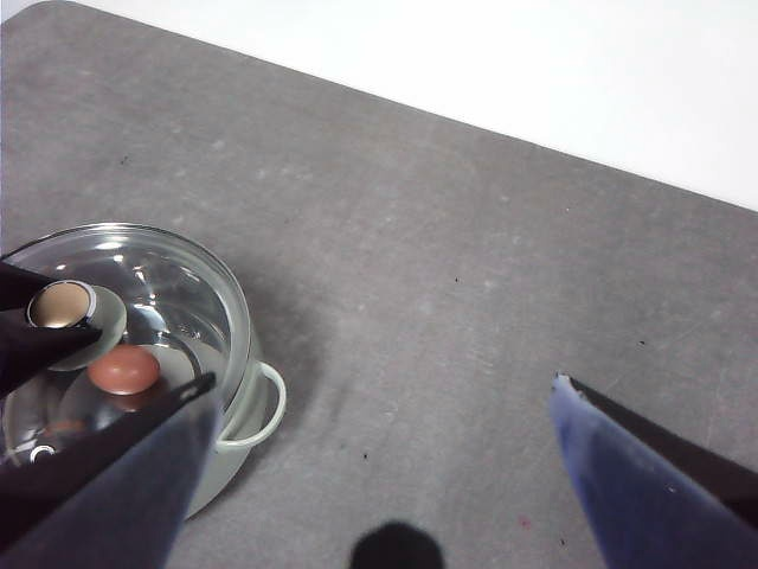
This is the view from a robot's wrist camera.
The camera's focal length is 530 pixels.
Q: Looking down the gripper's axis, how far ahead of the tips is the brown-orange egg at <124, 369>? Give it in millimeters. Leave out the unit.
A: 275
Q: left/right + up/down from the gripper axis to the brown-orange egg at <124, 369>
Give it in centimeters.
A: left: 21.8 and down: 15.6
